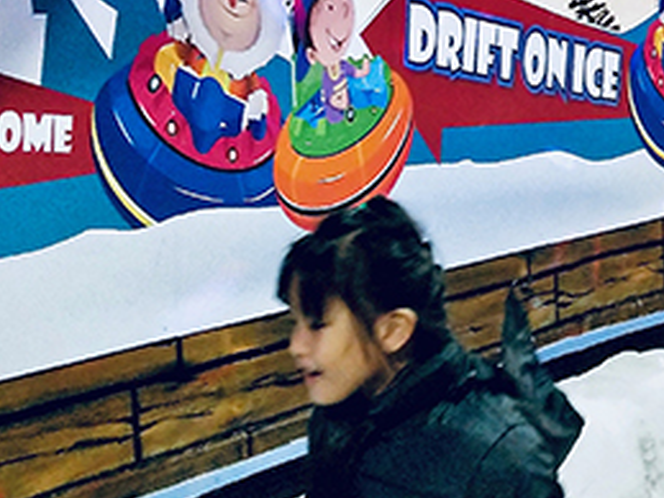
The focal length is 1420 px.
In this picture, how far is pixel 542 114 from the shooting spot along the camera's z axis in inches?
163

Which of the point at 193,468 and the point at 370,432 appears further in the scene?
the point at 193,468

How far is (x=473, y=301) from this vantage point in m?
3.91

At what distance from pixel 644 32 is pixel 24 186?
252cm

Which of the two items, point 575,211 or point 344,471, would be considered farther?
point 575,211

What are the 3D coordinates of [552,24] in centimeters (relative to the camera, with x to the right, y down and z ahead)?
(65, -67, 417)

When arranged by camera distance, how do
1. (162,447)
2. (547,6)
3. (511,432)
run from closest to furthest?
(511,432)
(162,447)
(547,6)

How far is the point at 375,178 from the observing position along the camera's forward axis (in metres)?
3.52

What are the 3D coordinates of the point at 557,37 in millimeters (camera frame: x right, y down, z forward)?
(669, -631, 4191)

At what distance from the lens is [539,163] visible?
13.5 ft

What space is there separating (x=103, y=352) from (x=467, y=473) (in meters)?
1.55

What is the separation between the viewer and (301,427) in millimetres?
3429

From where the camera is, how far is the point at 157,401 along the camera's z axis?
10.1 ft

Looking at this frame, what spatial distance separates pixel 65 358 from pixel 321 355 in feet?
4.39

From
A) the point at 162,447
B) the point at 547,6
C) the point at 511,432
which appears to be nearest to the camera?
the point at 511,432

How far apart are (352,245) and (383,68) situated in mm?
1945

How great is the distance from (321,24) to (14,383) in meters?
1.10

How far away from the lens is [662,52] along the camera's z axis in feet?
15.5

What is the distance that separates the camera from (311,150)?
3.36 metres

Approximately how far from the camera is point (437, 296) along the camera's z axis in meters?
1.66

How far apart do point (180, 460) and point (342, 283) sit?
160 centimetres

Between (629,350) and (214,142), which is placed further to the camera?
(629,350)

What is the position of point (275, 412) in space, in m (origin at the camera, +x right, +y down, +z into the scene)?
(-0.13, 0.38, 3.37)
